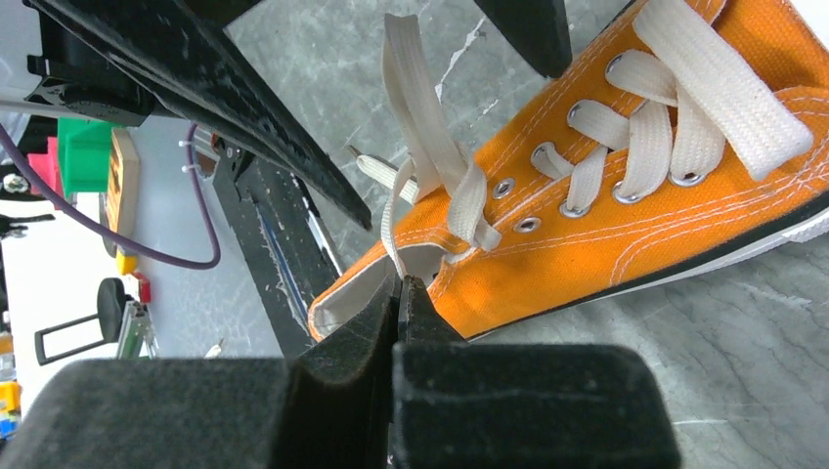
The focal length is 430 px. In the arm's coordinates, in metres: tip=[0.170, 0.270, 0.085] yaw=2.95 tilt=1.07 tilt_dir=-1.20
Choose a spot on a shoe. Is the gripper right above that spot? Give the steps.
Shoe: at (651, 175)
Where the gripper would land: (451, 278)
Offset right in the picture ≈ 0.070 m
Offset up in the picture ≈ 0.036 m
Picture right, in the arm's axes = (cos(yaw), sin(yaw)) = (cos(2.95), sin(2.95)) = (-0.982, 0.190)
Picture up, in the arm's axes = (-sin(yaw), cos(yaw)) = (-0.190, -0.982)
Move = offset right * picture right + offset up * picture up = 0.070 * (-0.982, 0.190) + 0.036 * (-0.190, -0.982) = (-0.076, -0.022) m
Goal = tip + move = (0.170, 0.270) + (-0.076, -0.022) = (0.094, 0.248) m
Distance to move = sqrt((-0.076)^2 + (-0.022)^2) = 0.079 m
Lined up (within 0.02 m)? 0.079 >= 0.02, so no
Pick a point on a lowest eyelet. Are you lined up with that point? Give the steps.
Lowest eyelet: at (528, 225)
Where the gripper would land: (451, 278)
Offset right in the picture ≈ 0.033 m
Offset up in the picture ≈ 0.022 m
Picture right, in the arm's axes = (cos(yaw), sin(yaw)) = (cos(2.95), sin(2.95)) = (-0.982, 0.190)
Picture up, in the arm's axes = (-sin(yaw), cos(yaw)) = (-0.190, -0.982)
Move = offset right * picture right + offset up * picture up = 0.033 * (-0.982, 0.190) + 0.022 * (-0.190, -0.982) = (-0.037, -0.015) m
Goal = tip + move = (0.170, 0.270) + (-0.037, -0.015) = (0.133, 0.255) m
Distance to move = sqrt((-0.037)^2 + (-0.015)^2) = 0.040 m
Lined up (within 0.02 m)? 0.040 >= 0.02, so no
